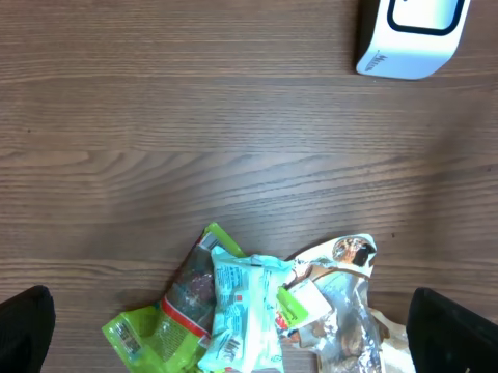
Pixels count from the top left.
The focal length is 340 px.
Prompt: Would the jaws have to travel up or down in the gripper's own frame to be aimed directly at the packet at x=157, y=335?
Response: Down

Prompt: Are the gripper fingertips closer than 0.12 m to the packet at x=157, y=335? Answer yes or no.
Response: No

